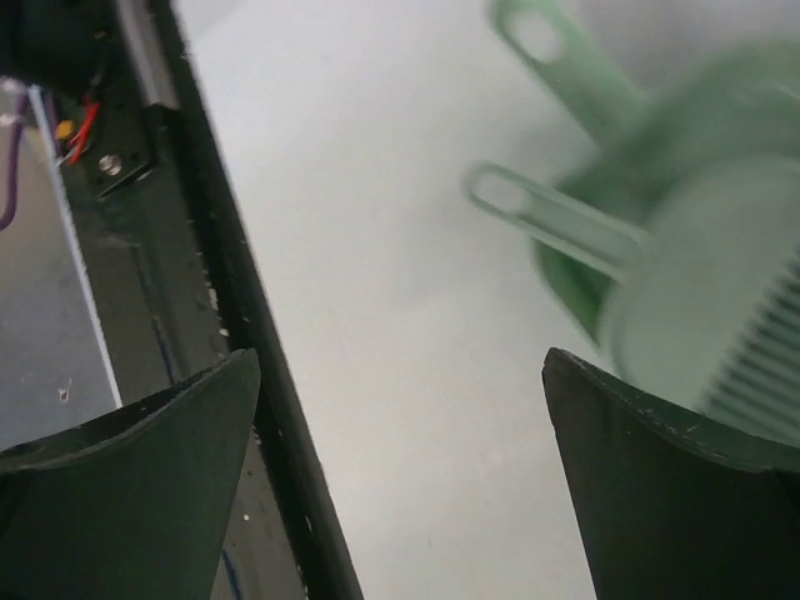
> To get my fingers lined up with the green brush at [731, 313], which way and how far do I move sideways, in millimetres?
right 148
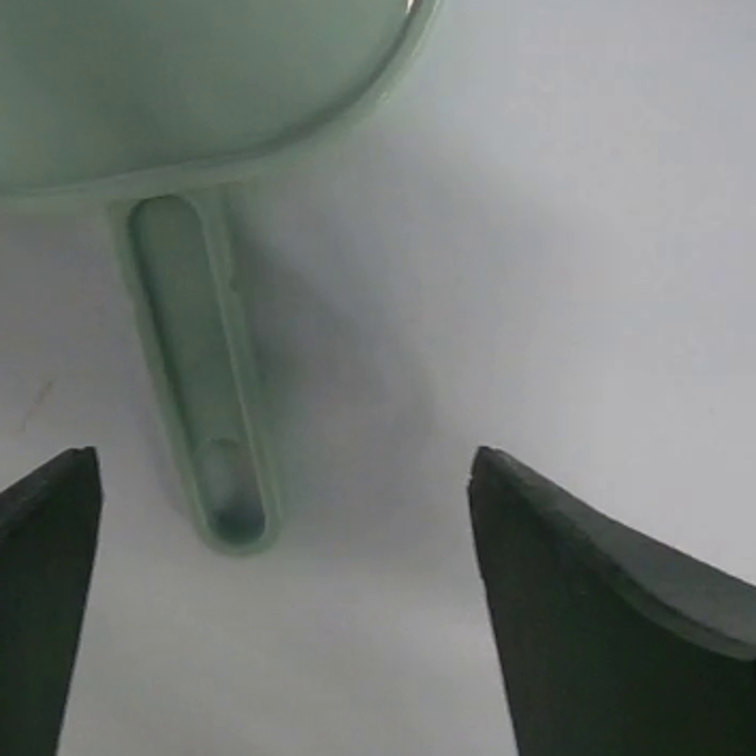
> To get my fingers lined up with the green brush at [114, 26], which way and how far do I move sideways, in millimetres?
left 30
